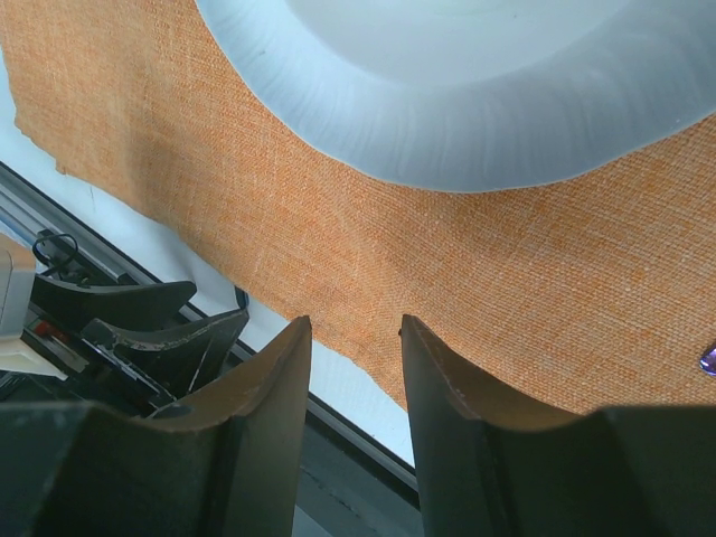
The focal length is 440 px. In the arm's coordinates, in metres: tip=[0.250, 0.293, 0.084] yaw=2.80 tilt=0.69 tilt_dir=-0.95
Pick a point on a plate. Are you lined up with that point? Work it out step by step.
Plate: pixel (453, 95)
Where the gripper would land, going straight down: (433, 258)
Gap right in the picture ~ 0.013 m
Gap up in the picture ~ 0.071 m
Picture right, in the arm's axes = (cos(yaw), sin(yaw)) = (cos(2.80), sin(2.80)) = (-0.942, 0.335)
Picture up, in the arm's axes = (-sin(yaw), cos(yaw)) = (-0.335, -0.942)
Move = gap right * picture right + gap up * picture up = 0.013 * (-0.942, 0.335) + 0.071 * (-0.335, -0.942) = (-0.036, -0.063) m
Target = tip + move = (0.250, 0.293) + (-0.036, -0.063) = (0.214, 0.230) m
Length of the move = sqrt((-0.036)**2 + (-0.063)**2) = 0.073 m
Lined up (within 0.02 m)? 0.073 >= 0.02, so no
